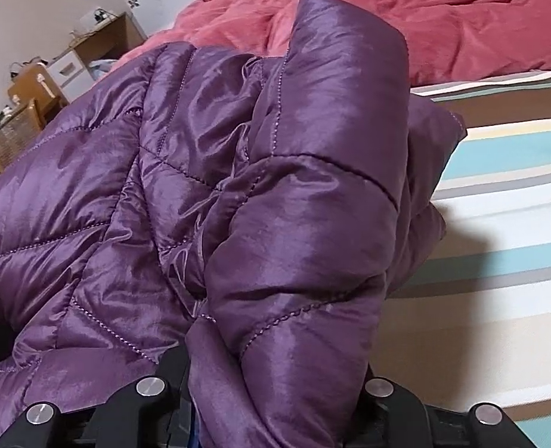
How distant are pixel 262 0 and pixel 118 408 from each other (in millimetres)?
1176

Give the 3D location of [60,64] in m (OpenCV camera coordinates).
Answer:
(-1.265, -0.957, 1.767)

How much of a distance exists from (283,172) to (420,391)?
13.7 centimetres

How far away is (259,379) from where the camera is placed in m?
0.070

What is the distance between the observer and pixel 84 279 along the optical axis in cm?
11.9

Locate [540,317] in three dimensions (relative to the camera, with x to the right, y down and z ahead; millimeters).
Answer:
(139, 48, 151)

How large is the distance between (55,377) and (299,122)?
11.1cm

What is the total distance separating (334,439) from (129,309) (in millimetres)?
78

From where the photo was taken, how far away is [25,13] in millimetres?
1869

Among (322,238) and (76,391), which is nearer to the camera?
(322,238)

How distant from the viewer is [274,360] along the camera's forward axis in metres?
0.069

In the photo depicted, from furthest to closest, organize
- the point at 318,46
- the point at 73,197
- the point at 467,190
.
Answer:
1. the point at 467,190
2. the point at 73,197
3. the point at 318,46

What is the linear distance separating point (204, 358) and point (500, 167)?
0.784 ft

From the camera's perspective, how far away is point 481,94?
0.930ft

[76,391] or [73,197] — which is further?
[73,197]

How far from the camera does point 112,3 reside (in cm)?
216.9

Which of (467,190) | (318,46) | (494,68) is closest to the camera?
(318,46)

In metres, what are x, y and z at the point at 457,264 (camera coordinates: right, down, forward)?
(0.105, 0.023, 0.194)

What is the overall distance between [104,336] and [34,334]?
35mm

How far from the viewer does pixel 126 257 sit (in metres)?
0.121

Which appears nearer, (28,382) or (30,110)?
(28,382)

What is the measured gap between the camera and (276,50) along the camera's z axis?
0.645 metres

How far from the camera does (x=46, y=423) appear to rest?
0.057 meters
